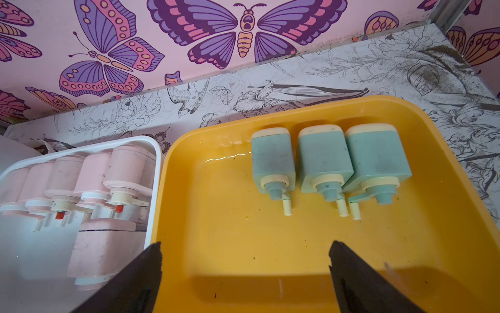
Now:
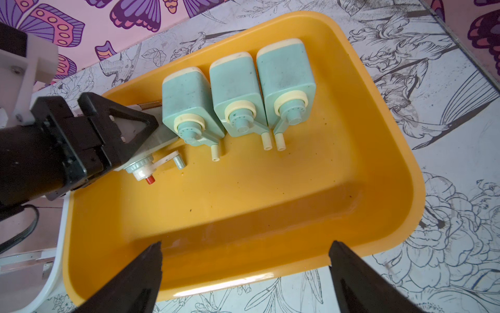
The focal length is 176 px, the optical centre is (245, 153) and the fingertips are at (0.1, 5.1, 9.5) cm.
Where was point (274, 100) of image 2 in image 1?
[365, 179]
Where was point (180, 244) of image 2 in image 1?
[242, 292]
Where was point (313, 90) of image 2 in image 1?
[406, 177]
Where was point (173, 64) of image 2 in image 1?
[260, 118]
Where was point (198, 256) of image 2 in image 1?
[262, 311]
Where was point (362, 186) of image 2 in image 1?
[441, 275]
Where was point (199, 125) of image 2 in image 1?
[285, 185]
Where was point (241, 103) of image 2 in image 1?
[335, 176]
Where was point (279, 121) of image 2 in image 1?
[361, 194]
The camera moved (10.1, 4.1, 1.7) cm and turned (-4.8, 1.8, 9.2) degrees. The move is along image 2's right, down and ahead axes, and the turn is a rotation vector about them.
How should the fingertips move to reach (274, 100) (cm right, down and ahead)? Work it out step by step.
In image 1: (365, 179)
Lens distortion: small
With the camera's turn undone = (365, 179) rotated by (4.8, -1.8, -9.2) degrees = (358, 145)
Shift in x = 358 - 274 = 84 px
Pixels from centre = 358 - 245 = 113 px
Depth = (focal length × move right - pixels from centre × move ahead) / shift = (176 × 10.1 - 113 × 1.7) / 84 = (1777.6 - 192.1) / 84 = 1585.5 / 84 = 18.9 cm
Right of the camera ≈ 3.0 cm
Down from the camera ≈ -5.4 cm
Offset = (right, down, depth) - fingertips = (3.0, -5.4, 18.9) - (0.1, 5.1, 9.5) = (2.9, -10.5, 9.4) cm
Would the fingertips close on that exact spot? no
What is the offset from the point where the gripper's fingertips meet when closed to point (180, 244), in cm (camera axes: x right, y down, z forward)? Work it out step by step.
In image 1: (242, 292)
Lens distortion: small
With the camera's turn undone = (242, 292) rotated by (4.8, -1.8, -9.2) degrees = (257, 269)
Shift in x = 257 - 180 = 77 px
Pixels from centre = 257 - 245 = 12 px
Depth = (focal length × move right - pixels from centre × move ahead) / shift = (176 × 10.1 - 12 × 1.7) / 77 = (1777.6 - 20.4) / 77 = 1757.2 / 77 = 22.8 cm
Right of the camera ≈ -8.5 cm
Down from the camera ≈ 11.0 cm
Offset = (right, down, depth) - fingertips = (-8.5, 11.0, 22.8) - (0.1, 5.1, 9.5) = (-8.6, 5.9, 13.3) cm
Would the fingertips close on that exact spot? no
